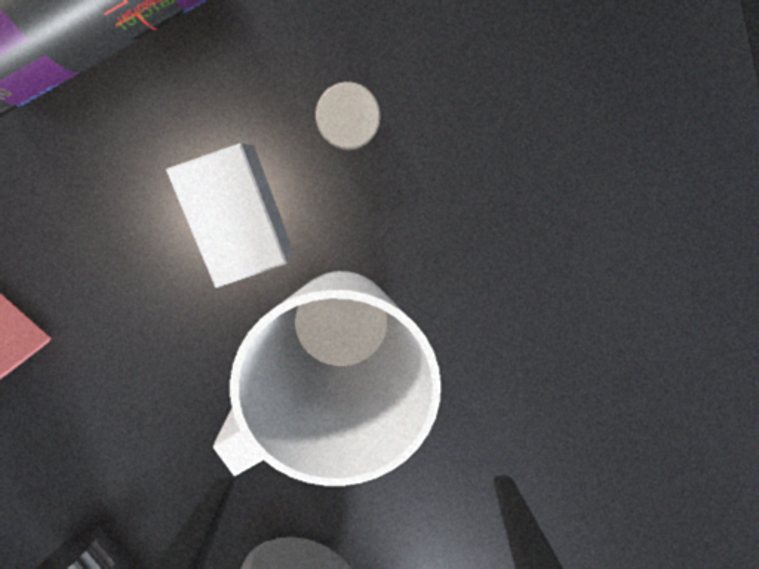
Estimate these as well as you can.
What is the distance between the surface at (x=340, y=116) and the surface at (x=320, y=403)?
14.2 cm
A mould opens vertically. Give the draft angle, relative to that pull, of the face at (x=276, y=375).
7°
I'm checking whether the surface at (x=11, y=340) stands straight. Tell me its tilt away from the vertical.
37°
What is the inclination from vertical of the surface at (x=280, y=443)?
7°
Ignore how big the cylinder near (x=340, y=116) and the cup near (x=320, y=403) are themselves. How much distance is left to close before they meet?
6.3 cm
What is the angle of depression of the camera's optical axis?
77°
